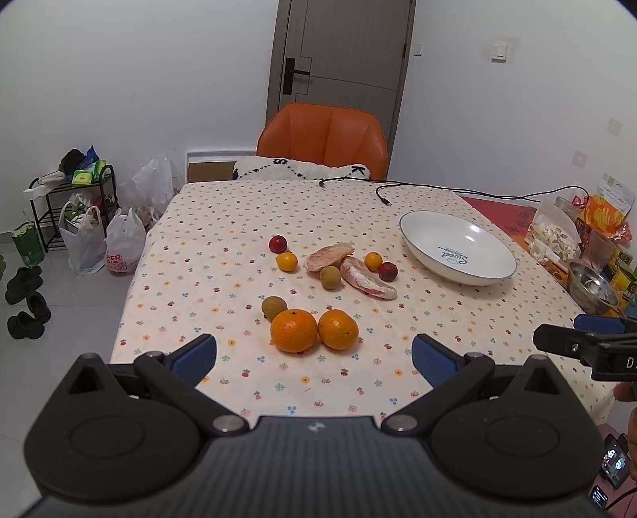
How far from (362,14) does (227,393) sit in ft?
6.86

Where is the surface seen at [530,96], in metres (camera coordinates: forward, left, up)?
(0.832, -0.884, 0.705)

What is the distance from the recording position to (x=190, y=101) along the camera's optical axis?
1477mm

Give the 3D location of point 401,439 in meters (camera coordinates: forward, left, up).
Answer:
(0.053, -0.018, -0.036)

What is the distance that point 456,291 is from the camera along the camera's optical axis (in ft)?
1.28

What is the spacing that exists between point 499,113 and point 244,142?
1465 mm

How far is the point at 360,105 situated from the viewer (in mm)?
1749

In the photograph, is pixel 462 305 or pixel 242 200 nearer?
pixel 462 305

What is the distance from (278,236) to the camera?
414 millimetres

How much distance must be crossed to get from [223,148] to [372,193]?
138.9cm

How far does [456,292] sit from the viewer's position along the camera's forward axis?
0.39 metres

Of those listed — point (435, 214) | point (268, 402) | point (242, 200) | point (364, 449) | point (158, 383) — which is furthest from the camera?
point (242, 200)

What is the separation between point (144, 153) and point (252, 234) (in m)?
1.64

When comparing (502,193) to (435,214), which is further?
(502,193)

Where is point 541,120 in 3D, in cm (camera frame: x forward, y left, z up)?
(81.8, -89.5, 58.3)

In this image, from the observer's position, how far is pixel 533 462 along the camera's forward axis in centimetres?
3.7

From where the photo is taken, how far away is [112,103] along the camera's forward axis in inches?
51.23

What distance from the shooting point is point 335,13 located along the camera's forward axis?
4.382ft

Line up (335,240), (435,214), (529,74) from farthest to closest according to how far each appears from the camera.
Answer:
(529,74) > (435,214) > (335,240)

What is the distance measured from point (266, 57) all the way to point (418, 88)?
96.4cm

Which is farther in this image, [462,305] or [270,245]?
[270,245]

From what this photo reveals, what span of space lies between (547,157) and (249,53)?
1.65m

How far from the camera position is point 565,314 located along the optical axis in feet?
1.21
